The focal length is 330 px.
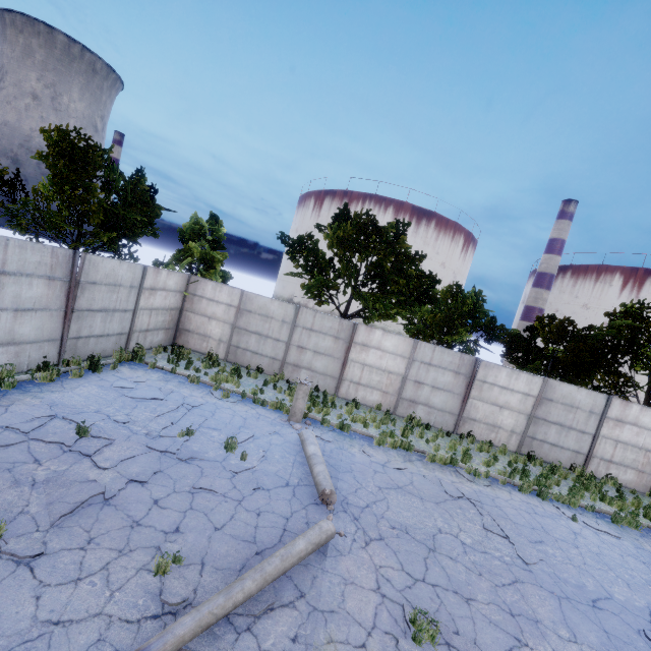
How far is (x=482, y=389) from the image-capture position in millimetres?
14844

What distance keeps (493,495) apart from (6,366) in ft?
47.9

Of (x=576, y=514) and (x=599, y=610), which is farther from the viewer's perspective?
(x=576, y=514)

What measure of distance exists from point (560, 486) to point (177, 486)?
13.7m

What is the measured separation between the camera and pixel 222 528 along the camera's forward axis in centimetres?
582

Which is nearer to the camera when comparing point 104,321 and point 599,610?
point 599,610

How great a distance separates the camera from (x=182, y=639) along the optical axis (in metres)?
3.77

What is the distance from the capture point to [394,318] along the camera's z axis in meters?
17.0

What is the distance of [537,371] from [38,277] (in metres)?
22.9

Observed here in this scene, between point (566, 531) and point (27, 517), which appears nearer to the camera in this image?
point (27, 517)

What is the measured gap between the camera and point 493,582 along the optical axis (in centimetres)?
640

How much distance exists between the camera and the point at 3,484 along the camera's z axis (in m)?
5.43

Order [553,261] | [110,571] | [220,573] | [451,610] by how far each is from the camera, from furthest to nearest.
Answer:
[553,261] > [451,610] > [220,573] > [110,571]

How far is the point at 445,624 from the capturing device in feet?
17.0

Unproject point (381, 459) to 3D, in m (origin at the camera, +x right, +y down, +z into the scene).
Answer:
(1.80, 4.27, 10.39)

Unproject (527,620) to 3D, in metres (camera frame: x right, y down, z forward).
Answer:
(3.54, 5.18, 5.70)

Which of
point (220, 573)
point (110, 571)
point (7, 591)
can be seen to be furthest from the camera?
point (220, 573)

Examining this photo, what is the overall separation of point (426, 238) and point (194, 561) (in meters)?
79.9

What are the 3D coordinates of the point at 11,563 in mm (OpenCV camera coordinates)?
(-4116, 3115, 4270)

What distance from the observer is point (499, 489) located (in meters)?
10.7

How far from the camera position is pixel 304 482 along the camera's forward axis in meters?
7.94

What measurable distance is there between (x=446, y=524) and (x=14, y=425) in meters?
9.96

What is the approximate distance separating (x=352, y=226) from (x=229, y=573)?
49.1ft
